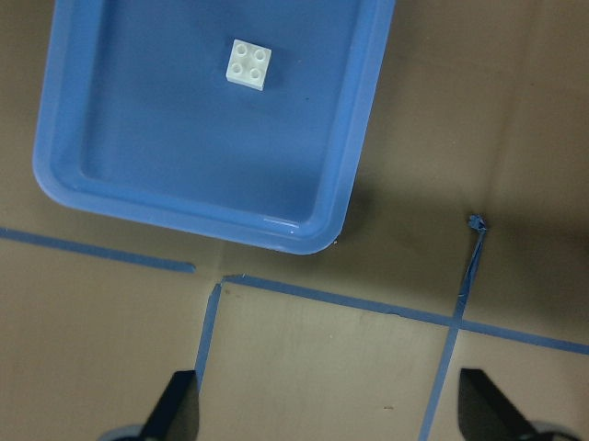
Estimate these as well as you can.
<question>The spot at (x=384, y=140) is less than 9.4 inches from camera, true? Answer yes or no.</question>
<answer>No</answer>
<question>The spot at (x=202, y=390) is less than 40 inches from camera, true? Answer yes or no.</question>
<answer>Yes</answer>
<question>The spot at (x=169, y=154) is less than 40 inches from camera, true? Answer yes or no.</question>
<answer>Yes</answer>
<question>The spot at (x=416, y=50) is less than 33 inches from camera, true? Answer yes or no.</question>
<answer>Yes</answer>
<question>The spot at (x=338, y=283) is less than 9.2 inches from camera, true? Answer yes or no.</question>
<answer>No</answer>
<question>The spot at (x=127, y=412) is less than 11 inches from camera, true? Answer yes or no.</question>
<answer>No</answer>
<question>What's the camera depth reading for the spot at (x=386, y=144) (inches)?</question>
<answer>15.8 inches</answer>
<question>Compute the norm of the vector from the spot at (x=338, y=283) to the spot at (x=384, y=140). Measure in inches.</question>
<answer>5.7 inches</answer>
